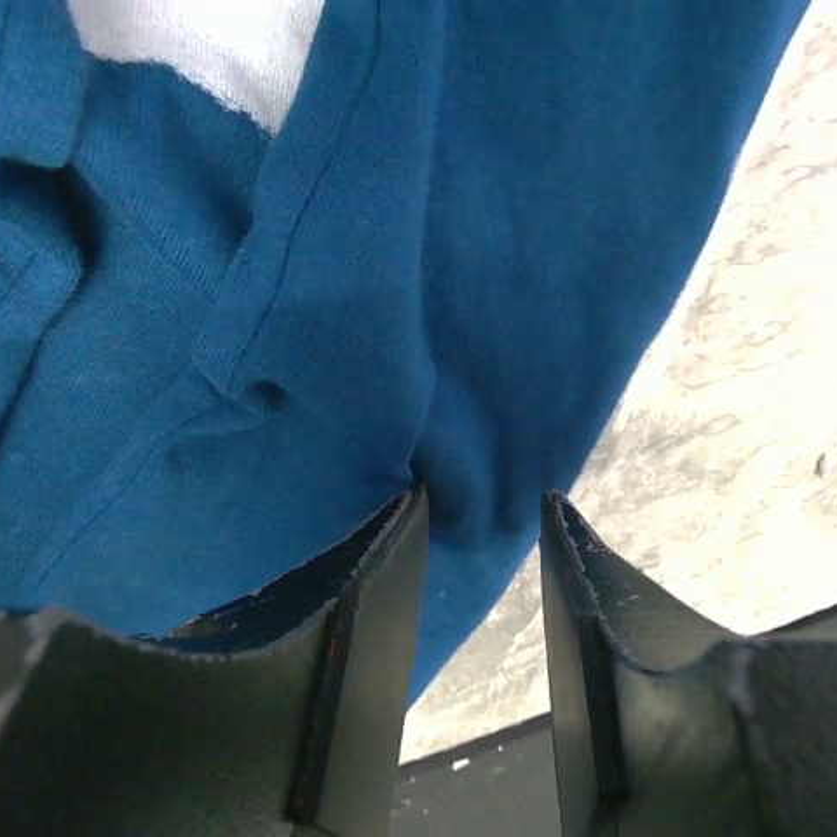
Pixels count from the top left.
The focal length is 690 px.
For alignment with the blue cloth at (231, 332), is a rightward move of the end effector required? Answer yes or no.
no
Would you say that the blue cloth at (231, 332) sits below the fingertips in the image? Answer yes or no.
no
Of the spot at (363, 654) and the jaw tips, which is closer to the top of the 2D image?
the jaw tips
